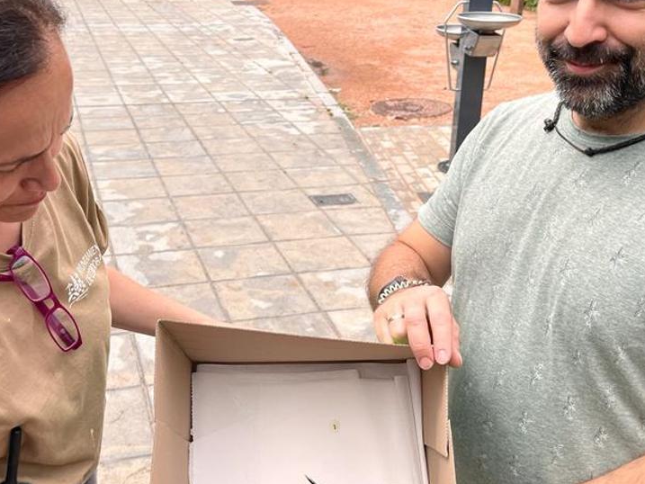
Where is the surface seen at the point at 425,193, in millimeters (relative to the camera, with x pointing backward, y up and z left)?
(-6340, 364, -778)

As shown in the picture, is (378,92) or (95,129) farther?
(378,92)

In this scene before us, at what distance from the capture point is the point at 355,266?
15.9 feet

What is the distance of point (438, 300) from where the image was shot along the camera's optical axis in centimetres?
149

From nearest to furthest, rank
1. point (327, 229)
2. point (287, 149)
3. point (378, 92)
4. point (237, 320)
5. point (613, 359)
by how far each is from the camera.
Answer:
point (613, 359), point (237, 320), point (327, 229), point (287, 149), point (378, 92)

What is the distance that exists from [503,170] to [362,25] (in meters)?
13.2

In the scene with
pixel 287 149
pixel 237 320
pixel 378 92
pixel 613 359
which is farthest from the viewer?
pixel 378 92

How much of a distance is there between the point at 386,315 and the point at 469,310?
17 centimetres

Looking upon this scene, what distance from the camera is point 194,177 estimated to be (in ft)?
20.3

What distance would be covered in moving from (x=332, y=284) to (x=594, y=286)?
3.27m

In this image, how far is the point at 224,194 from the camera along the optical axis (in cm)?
585

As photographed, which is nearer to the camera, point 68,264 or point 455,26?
point 68,264

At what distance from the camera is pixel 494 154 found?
5.43 feet

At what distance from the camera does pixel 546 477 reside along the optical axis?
147 centimetres

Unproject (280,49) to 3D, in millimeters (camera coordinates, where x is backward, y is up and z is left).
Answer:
(-11332, 2637, 586)

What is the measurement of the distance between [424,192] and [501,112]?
4675 mm

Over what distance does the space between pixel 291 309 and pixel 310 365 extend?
2856 mm

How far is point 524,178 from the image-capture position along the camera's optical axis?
1.54 meters

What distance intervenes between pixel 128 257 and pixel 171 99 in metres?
4.06

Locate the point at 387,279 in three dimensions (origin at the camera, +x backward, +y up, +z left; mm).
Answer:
(-1713, -77, -132)

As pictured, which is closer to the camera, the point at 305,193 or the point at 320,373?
the point at 320,373

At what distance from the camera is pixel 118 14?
14.4 meters

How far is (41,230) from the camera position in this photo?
1386mm
